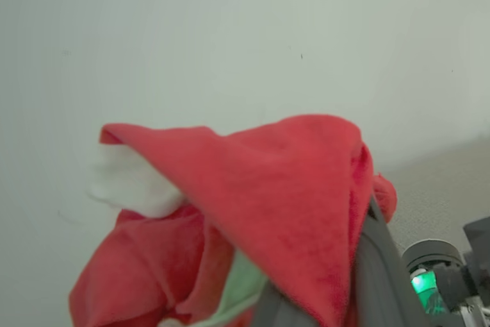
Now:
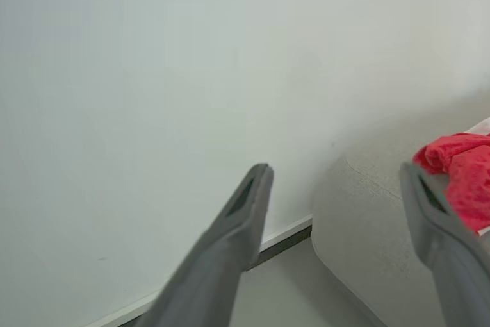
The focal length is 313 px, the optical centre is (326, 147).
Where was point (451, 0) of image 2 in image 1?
[450, 64]
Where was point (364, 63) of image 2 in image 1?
[370, 121]
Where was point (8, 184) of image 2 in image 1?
[76, 225]
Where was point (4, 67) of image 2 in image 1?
[87, 136]
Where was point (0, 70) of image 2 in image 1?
[84, 138]
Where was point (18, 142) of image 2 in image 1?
[89, 192]
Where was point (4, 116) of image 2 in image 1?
[82, 172]
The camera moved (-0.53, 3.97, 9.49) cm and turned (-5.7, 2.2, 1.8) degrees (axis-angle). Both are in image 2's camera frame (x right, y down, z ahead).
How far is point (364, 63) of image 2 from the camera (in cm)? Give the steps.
In image 1: (370, 121)
Lens distortion: small
Without the rotation = (370, 121) rotated by (5.7, -2.2, -1.8) degrees = (357, 88)
Shift in y = 88 - 63 = 25 px
Pixels from centre = 88 - 147 = -59 px
Depth = (focal length * move down - pixels from centre * move ahead) / shift = (313 * 3.97 - (-59) * 9.49) / 25 = (1242.61 - (-559.91)) / 25 = 1802.52 / 25 = 72.1 cm
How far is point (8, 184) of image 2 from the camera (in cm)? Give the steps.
In image 1: (76, 225)
Lens distortion: too large to triangulate
Estimated depth ≈ 36.6 cm
